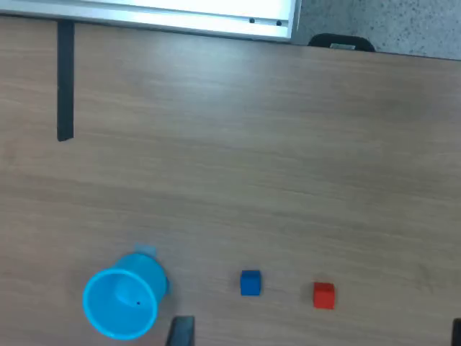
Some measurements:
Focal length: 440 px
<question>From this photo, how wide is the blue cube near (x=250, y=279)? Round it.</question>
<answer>about 1 inch</answer>
